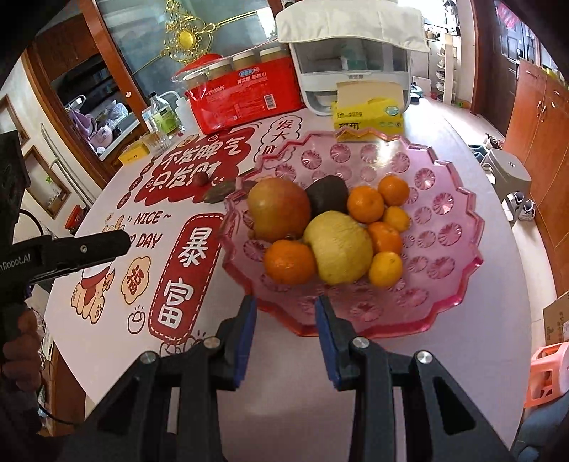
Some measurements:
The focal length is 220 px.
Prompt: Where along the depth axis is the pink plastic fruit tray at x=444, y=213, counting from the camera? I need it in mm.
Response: Its depth is about 191 millimeters.

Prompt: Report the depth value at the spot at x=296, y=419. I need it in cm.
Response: Its depth is about 15.8 centimeters.

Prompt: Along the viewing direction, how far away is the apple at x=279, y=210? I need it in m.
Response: I'd estimate 0.193 meters.

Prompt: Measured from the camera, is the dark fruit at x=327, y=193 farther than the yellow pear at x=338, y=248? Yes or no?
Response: yes

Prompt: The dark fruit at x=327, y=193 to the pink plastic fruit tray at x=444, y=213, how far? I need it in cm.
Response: I get 13.6 centimeters.

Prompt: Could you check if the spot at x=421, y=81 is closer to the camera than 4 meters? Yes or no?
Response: yes

